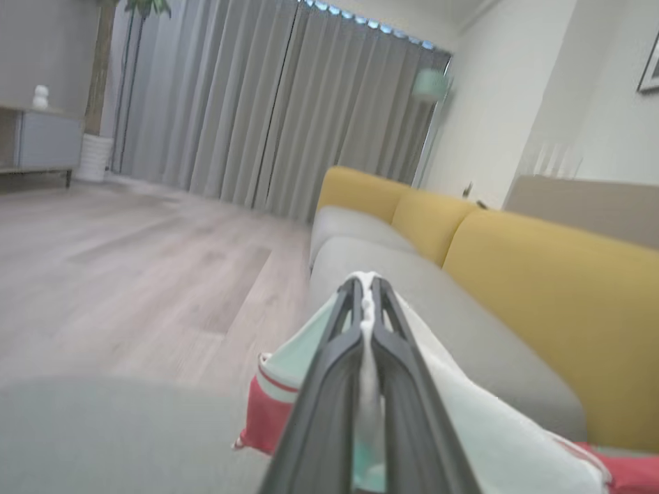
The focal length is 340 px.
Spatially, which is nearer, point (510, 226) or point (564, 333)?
point (564, 333)

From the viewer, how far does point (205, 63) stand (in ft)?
10.873

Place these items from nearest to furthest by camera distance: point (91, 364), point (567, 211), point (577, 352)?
point (577, 352)
point (91, 364)
point (567, 211)

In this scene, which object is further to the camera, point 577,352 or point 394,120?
point 394,120

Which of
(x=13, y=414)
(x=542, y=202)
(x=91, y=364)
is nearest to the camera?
(x=13, y=414)

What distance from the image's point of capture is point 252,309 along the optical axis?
1419mm

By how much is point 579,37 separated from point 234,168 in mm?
2927

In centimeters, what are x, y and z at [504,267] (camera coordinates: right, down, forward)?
(61.1, 7.2, 113.3)

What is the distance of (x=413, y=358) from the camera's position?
7.3cm

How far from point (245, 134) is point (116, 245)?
2068mm

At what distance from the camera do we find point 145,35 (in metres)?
3.247

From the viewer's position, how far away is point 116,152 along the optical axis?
3.439 m

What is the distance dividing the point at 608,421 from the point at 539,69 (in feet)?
6.034

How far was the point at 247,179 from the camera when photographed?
354.9 centimetres

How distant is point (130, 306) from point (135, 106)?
2.857 m

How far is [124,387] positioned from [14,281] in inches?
45.16

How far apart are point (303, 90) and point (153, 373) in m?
3.098

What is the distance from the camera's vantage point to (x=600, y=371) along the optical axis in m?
0.673

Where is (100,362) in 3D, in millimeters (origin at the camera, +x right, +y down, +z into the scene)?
(-591, 301, 914)

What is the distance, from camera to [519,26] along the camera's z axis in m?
2.119

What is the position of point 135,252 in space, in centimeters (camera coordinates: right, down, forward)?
(-90.5, 2.7, 168.1)

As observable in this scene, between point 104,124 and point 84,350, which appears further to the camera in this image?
point 104,124

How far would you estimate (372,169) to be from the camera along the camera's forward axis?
3.576m
